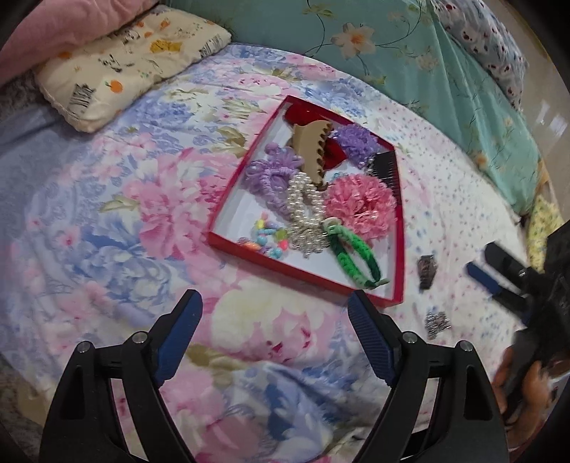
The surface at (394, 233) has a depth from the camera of 26 centimetres.
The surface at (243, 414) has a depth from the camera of 12 centimetres.
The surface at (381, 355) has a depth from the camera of 7 centimetres.
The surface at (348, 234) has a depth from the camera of 22 centimetres.
